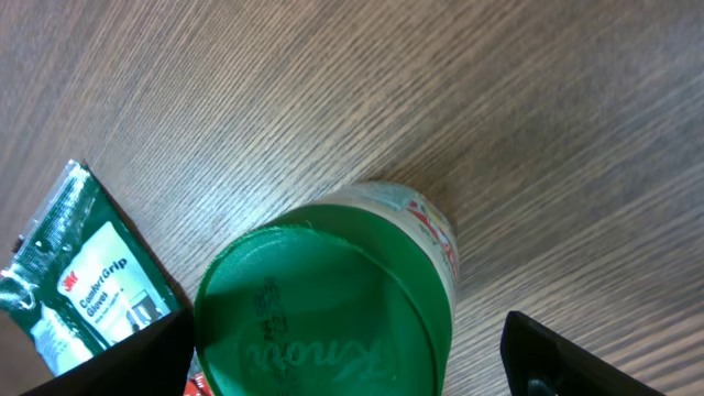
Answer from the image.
I'd like to know which is nearer the camera: the surface at (x=295, y=299) or the surface at (x=372, y=68). Reply in plain English. The surface at (x=295, y=299), it seems.
distance from camera to the surface at (x=693, y=242)? Reply in plain English. 12.5 cm from the camera.
In this photo, does the green-lidded jar @ (x=331, y=308) lie less than 3.7 cm from the point the shot was taken from? Reply YES or NO. NO
Depth to the surface at (x=592, y=70), please. Reply in plain English. I'd estimate 12.7 cm.
